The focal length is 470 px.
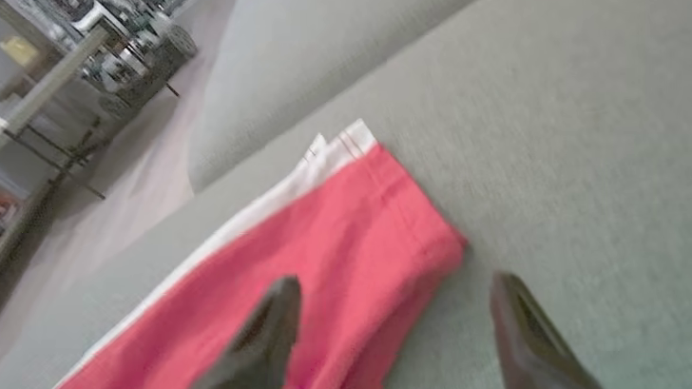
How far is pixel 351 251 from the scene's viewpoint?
0.217 meters

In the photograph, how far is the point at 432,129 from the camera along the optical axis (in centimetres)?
27.0

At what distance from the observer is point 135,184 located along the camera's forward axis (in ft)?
6.873

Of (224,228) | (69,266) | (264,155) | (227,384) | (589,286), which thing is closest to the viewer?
(227,384)

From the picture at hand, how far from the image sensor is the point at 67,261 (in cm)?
197.8

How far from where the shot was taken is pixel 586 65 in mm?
227

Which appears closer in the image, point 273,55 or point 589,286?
point 589,286

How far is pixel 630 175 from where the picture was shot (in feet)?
0.566

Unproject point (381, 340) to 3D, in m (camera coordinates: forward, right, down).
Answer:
(0.173, 0.013, 0.055)

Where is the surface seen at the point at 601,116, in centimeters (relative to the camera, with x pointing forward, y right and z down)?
(20.0, 11.1, -3.4)

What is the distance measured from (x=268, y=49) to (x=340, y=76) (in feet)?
0.510

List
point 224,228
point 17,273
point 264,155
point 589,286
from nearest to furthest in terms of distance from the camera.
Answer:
point 589,286
point 224,228
point 264,155
point 17,273

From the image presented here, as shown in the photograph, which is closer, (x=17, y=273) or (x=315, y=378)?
(x=315, y=378)

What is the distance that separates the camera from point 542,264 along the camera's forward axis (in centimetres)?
17.1

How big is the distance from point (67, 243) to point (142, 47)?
133.2 centimetres

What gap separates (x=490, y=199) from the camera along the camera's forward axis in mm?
208

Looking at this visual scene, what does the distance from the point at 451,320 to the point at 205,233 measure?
0.248 m

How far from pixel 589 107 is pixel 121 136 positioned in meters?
3.013

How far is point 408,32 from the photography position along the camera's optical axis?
1.773 feet

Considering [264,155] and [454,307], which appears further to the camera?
[264,155]

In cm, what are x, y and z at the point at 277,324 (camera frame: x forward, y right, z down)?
(9.1, -1.3, 2.6)

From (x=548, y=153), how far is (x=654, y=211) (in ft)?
0.184

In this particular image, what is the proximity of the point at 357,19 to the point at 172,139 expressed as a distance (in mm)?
1769
